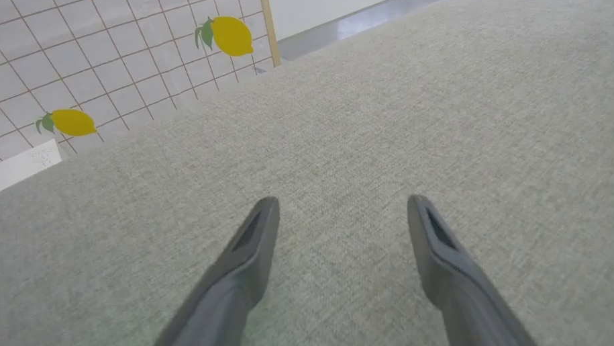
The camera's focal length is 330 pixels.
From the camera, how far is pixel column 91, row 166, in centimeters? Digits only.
17.1
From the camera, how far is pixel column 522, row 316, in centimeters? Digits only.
8.3
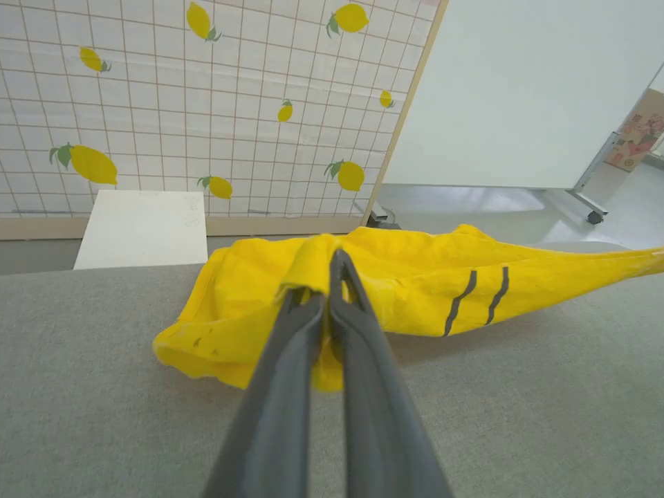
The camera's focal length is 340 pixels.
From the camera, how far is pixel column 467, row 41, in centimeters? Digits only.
92.4
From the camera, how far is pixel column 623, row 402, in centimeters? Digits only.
32.0
